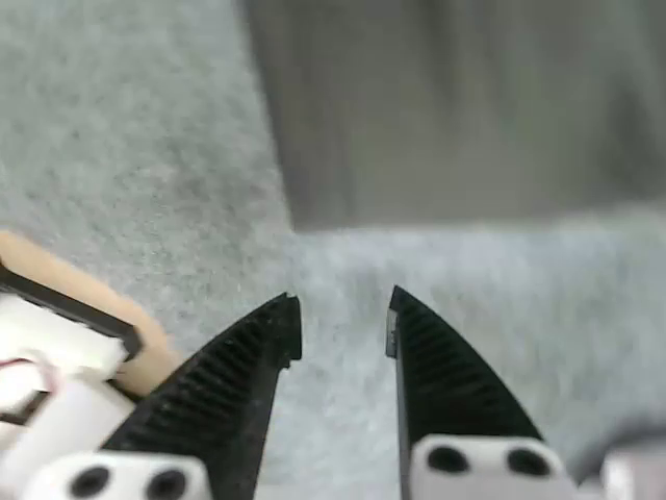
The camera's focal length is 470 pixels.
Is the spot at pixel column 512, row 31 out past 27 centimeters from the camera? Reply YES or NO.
NO
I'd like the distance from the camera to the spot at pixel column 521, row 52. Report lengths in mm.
114 millimeters
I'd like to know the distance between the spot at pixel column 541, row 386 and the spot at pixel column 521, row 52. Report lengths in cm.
11.9 centimeters
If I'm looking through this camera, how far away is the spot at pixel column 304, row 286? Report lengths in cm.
16.9 centimeters
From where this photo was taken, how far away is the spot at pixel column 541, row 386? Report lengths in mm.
174 millimeters
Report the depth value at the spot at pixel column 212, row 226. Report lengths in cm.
16.2 centimeters
